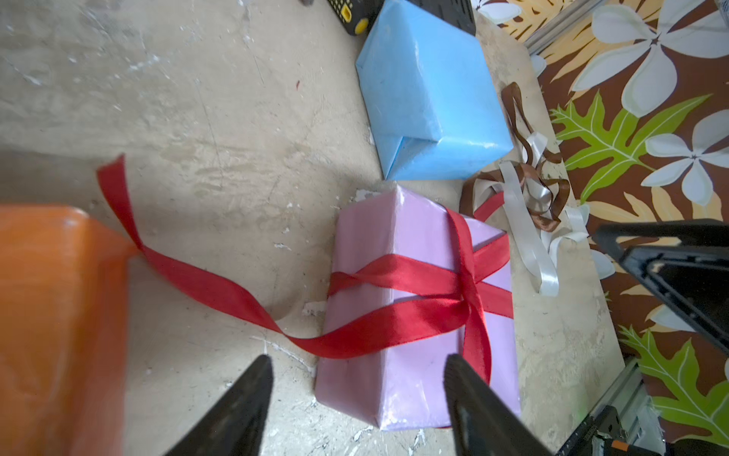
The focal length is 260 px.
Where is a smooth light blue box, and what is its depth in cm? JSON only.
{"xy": [441, 133], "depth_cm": 21.1}
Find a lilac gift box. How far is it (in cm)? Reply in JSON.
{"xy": [385, 387], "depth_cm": 13.2}
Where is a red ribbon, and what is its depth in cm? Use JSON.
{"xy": [452, 304], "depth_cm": 15.9}
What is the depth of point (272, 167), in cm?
20.8
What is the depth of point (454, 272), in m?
0.175
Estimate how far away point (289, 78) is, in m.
0.237
